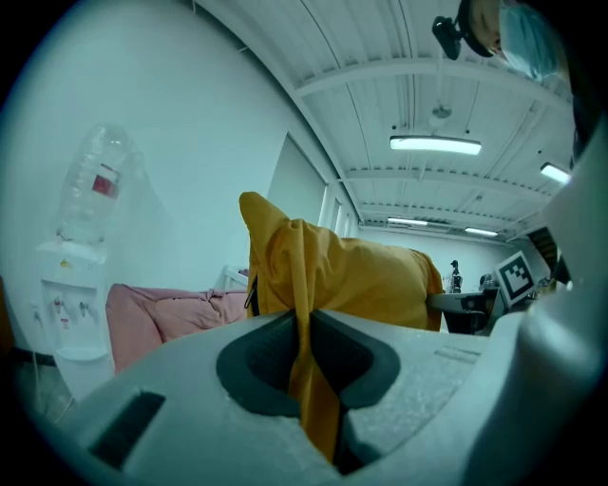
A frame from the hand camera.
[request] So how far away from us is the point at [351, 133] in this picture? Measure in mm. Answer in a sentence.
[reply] The range from the camera to the point at [351, 133] is 1826 mm.
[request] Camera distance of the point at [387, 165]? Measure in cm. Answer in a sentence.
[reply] The point at [387, 165] appears at a camera distance of 230.3 cm.
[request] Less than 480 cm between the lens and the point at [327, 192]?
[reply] Yes
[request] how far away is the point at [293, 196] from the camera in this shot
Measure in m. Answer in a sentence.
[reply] The estimated depth of the point at [293, 196] from the camera is 1.965 m.
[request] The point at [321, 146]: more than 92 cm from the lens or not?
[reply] Yes
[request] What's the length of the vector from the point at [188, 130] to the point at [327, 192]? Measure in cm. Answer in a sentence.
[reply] The straight-line distance between the point at [188, 130] and the point at [327, 192] is 260.8 cm.
